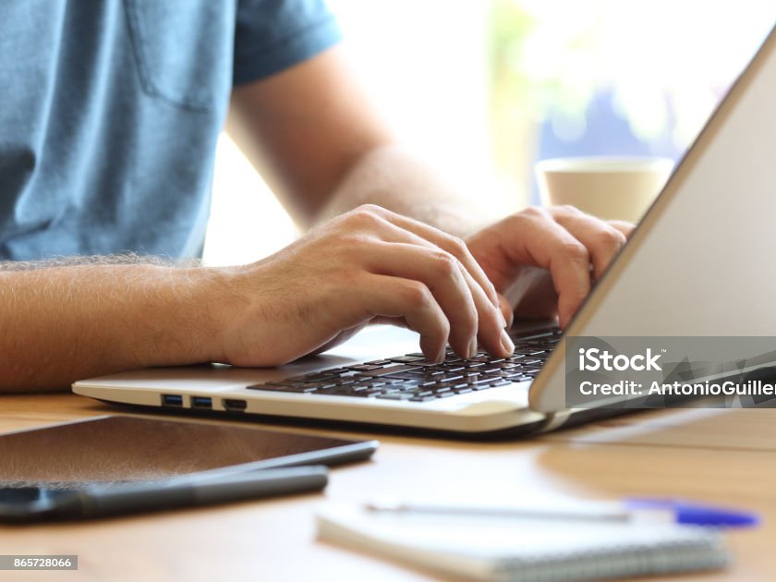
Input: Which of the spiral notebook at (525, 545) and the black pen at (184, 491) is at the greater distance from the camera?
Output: black pen
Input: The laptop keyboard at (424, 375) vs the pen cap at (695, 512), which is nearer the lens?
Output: pen cap
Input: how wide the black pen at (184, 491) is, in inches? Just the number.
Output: 0.4
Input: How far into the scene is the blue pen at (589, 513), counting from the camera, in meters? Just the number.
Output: 0.595
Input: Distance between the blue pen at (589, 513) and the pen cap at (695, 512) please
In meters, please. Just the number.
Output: 0.037
